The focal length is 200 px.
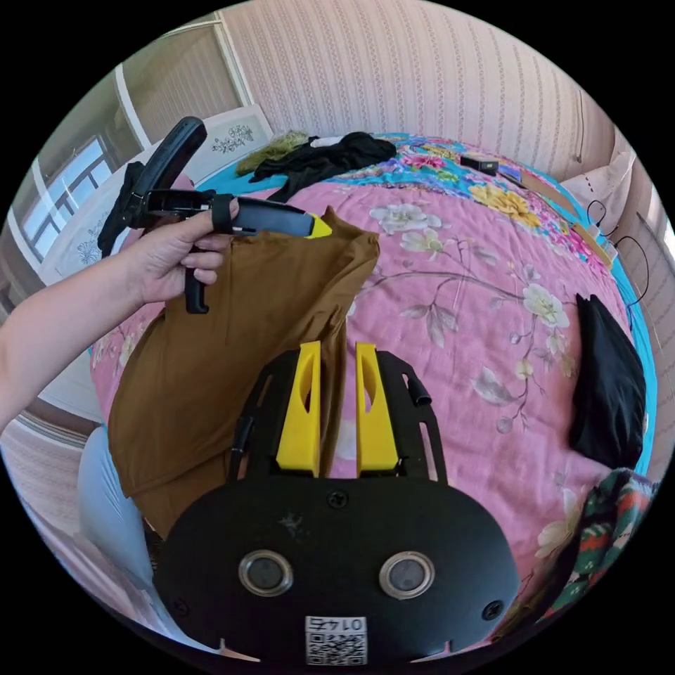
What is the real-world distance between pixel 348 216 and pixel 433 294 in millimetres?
198

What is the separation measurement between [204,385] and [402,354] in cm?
21.7

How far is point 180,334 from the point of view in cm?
23.5

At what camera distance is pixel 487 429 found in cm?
13.4

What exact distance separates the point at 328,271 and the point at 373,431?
0.697 ft

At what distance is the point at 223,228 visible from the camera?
13.2 cm

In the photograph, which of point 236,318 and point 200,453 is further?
point 236,318

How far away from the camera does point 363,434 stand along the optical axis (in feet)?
0.219

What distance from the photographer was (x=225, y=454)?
0.521 feet

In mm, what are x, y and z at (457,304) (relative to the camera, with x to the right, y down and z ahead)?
(127, -44, 188)

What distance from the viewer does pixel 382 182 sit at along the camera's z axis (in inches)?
14.40

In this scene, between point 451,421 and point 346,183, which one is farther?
point 346,183

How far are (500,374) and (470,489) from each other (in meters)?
0.110

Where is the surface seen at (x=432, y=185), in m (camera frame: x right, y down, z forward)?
(0.210, -0.358, 0.327)

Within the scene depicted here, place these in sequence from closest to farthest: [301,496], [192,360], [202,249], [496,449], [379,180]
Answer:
[301,496] → [496,449] → [202,249] → [192,360] → [379,180]

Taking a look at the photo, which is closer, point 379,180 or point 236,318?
point 236,318

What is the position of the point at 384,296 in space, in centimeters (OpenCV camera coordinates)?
(5.0, -5.4, 21.0)

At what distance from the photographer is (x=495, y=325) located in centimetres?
17.1

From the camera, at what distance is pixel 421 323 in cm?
18.9

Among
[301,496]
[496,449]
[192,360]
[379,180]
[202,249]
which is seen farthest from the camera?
[379,180]

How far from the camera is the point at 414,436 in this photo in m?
0.065

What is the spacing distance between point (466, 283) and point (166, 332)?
16.90 inches

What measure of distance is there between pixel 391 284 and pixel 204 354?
24.0 cm
